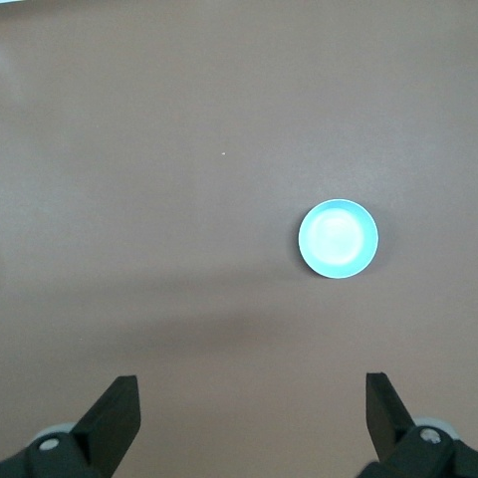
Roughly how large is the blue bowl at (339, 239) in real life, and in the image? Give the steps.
Actual span ≈ 12.7 cm
Edges: (298, 239), (378, 239)
Apparent span = 378 - 298 = 80 px
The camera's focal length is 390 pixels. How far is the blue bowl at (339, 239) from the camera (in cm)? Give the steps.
Distance from the camera = focal length × actual span / apparent span = 390 × 12.7 / 80 = 61.9 cm
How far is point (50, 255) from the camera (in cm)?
64.4
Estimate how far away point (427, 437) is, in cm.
10.3
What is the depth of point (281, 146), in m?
0.621
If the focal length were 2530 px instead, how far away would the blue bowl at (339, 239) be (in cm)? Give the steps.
Distance from the camera = focal length × actual span / apparent span = 2530 × 12.7 / 80 = 401.6 cm
